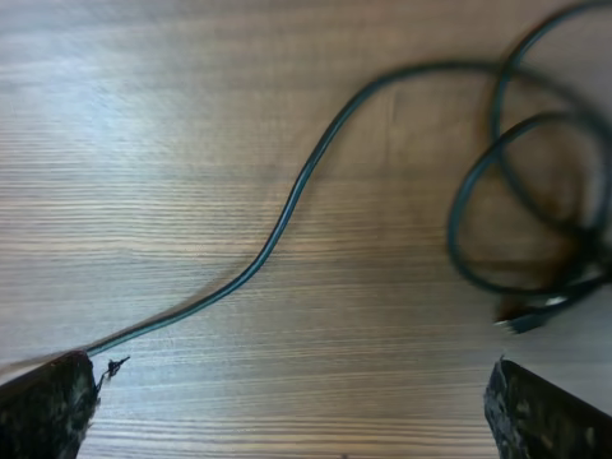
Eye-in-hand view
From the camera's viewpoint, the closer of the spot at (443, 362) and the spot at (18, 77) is the spot at (18, 77).
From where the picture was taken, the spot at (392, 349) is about 28.3 cm away.
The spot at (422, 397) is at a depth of 29.4 cm.
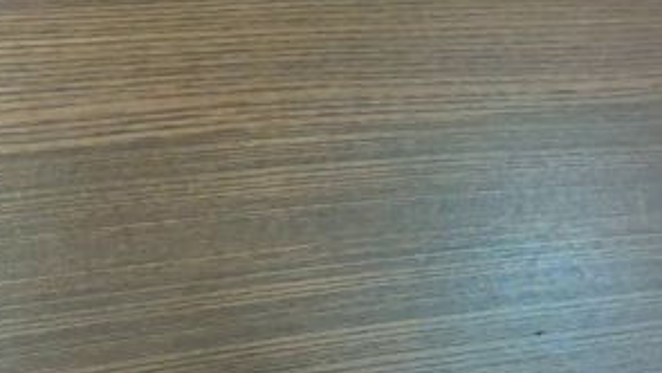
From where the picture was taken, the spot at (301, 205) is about 28.2 cm away.
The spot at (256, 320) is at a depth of 27.1 cm.
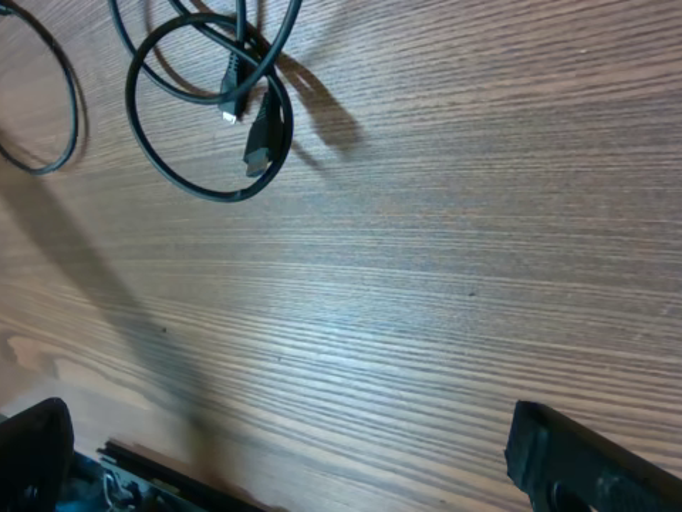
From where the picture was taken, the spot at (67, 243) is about 44.8 cm away.
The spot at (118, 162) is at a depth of 36.1 cm.
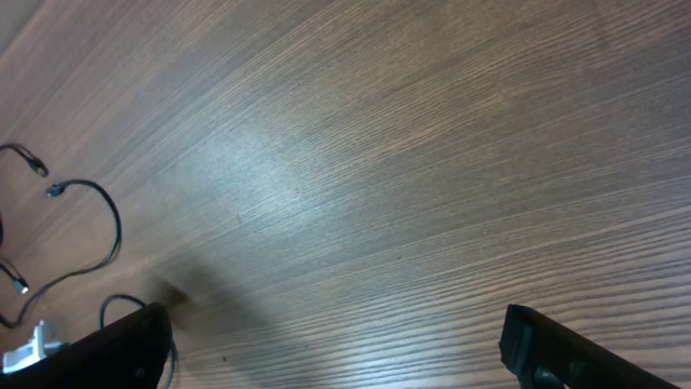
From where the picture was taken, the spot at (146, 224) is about 46.8 cm away.
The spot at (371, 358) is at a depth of 37.4 cm.
